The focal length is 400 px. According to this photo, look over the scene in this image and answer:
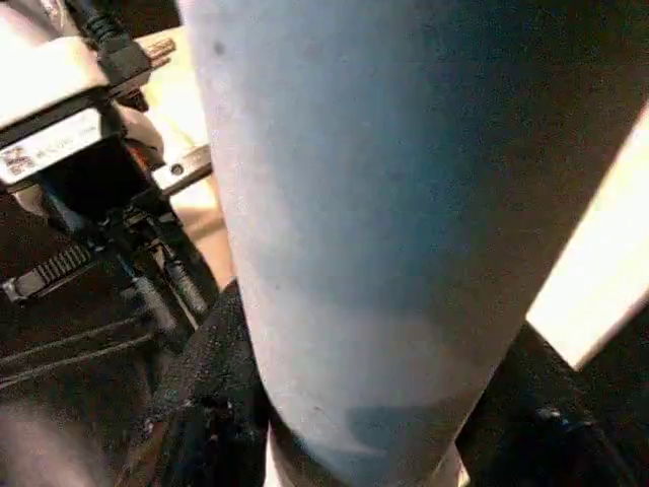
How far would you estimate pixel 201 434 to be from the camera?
6.6 cm

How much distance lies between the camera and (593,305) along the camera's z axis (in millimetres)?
239

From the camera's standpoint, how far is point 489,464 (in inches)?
3.11

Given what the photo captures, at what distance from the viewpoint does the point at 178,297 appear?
0.201m

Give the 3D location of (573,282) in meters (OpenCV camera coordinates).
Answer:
(0.158, 0.022, 0.253)

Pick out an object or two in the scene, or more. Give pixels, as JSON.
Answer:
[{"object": "leg", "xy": [336, 233]}]

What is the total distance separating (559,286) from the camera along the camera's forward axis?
0.824 ft

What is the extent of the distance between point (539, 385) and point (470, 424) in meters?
0.018

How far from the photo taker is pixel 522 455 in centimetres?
7.3

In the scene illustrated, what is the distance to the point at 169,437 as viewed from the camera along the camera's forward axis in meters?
0.065

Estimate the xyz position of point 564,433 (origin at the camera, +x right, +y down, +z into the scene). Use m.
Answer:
(0.041, 0.032, 0.067)

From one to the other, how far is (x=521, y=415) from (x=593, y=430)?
11 millimetres

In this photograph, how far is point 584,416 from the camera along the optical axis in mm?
69
